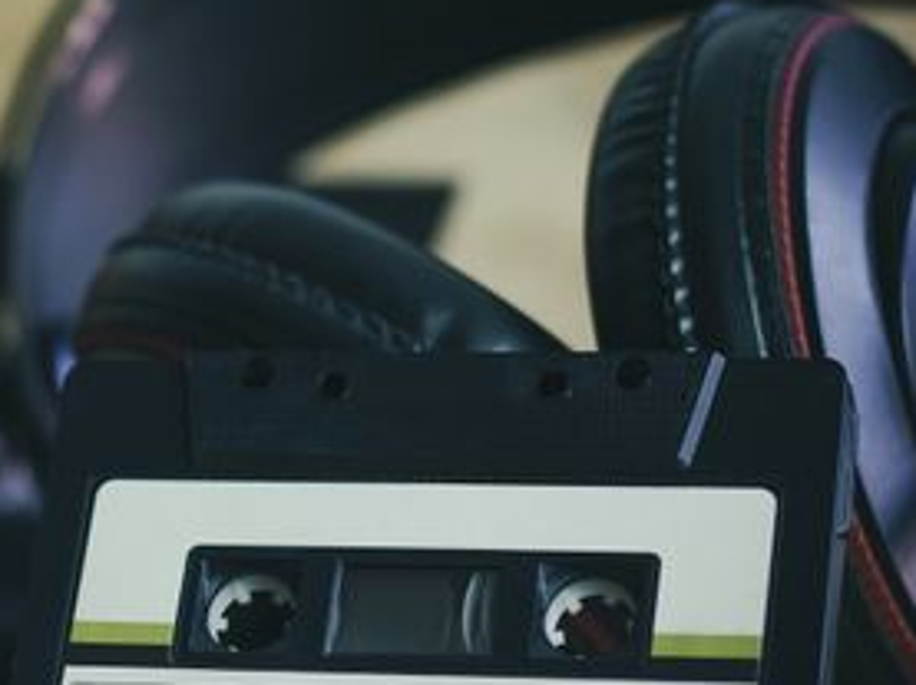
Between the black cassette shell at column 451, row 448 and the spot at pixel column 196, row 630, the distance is 4.0 cm.
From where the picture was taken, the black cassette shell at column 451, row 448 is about 50.3 cm away.
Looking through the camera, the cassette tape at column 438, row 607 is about 49.6 cm away.
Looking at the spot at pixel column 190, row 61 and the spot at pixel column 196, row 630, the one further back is the spot at pixel column 190, row 61.
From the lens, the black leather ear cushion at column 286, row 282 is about 52.1 cm away.
